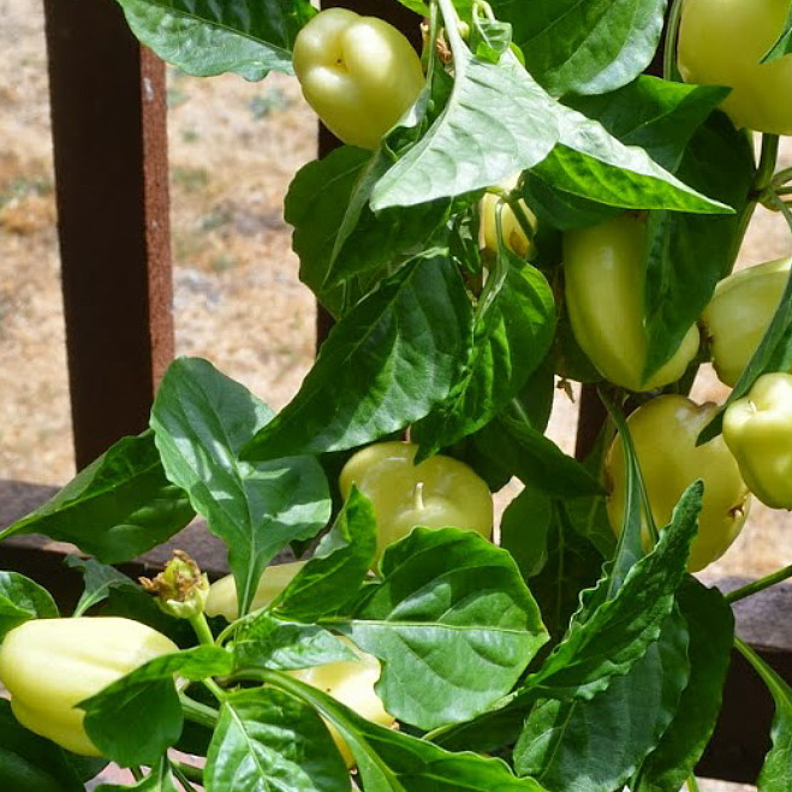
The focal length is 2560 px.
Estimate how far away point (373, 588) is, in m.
1.051
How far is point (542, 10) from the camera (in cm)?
108.7
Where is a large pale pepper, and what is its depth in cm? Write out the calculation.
Location: (71, 671)
Edge pixels: (11, 702), (150, 627)
Span in the image = √((150 - 11)² + (702 - 627)²) = 158 px
Actual span ≈ 6.3 cm
Distance = focal length · actual span / span in the image = 2560 · 6.3 / 158 = 102.1 cm
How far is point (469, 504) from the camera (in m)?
1.138
